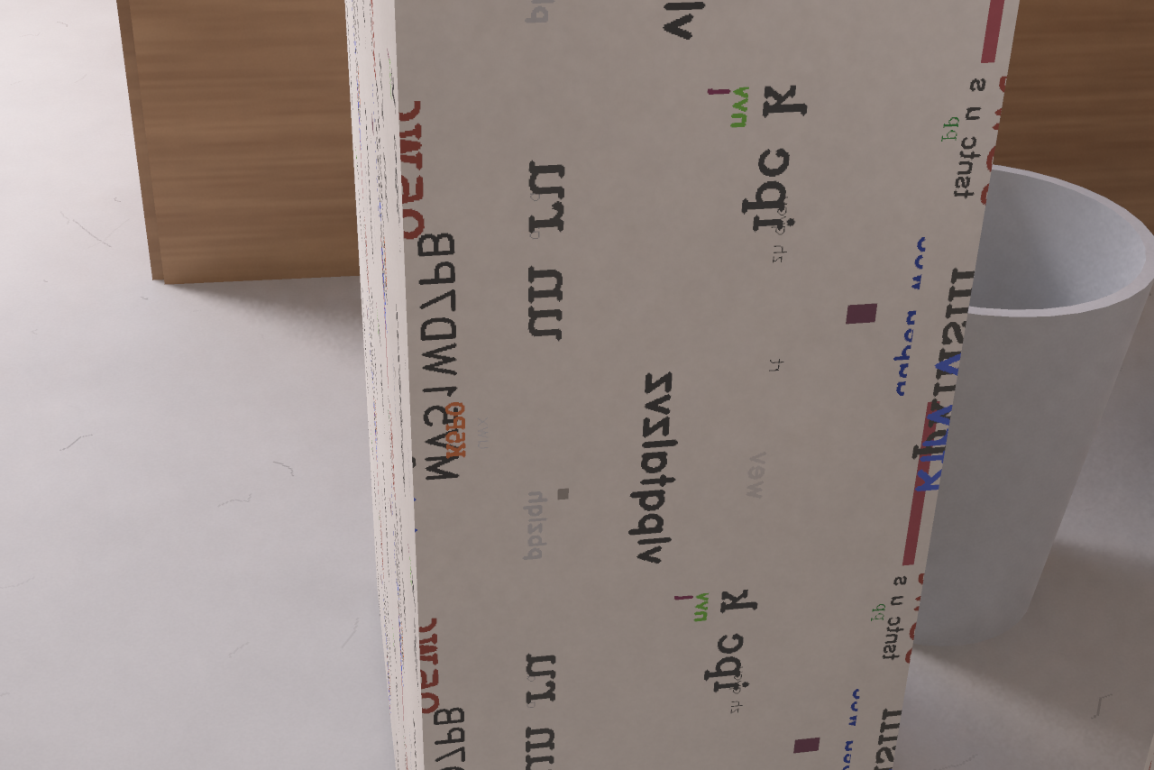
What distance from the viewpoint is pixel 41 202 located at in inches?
22.32

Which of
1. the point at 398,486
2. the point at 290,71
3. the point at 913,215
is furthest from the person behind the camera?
the point at 290,71

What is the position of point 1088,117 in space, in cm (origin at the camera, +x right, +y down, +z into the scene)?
(16.8, -8.8, 53.2)

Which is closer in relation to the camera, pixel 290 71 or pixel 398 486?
pixel 398 486

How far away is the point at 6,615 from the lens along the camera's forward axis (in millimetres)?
376

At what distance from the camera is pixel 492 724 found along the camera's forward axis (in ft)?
0.660

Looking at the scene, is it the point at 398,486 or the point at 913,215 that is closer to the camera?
the point at 913,215

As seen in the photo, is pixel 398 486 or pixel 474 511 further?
pixel 398 486

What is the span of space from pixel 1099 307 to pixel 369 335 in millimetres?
143

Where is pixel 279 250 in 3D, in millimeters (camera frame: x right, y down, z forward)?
(-95, -43, 516)

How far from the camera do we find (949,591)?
362 millimetres

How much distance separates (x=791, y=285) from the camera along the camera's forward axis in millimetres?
176

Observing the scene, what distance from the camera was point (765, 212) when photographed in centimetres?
17.0

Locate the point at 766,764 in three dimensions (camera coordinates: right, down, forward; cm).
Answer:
(2.5, 5.0, 21.3)

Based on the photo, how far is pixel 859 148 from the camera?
16.8cm

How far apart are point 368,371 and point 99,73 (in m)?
0.398

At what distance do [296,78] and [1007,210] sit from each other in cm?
22.1

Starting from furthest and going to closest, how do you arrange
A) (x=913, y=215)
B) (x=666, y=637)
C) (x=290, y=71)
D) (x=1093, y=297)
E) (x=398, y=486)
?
(x=290, y=71), (x=1093, y=297), (x=398, y=486), (x=666, y=637), (x=913, y=215)

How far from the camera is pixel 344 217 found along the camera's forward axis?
1.684ft

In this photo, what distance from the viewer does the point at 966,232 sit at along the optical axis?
0.577ft

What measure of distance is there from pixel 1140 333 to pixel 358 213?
283mm
